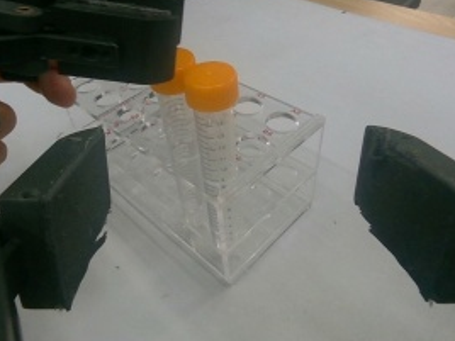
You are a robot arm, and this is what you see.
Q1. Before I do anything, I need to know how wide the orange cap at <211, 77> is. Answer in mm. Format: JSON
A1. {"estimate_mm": 19}

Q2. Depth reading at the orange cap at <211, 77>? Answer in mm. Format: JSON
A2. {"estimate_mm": 138}

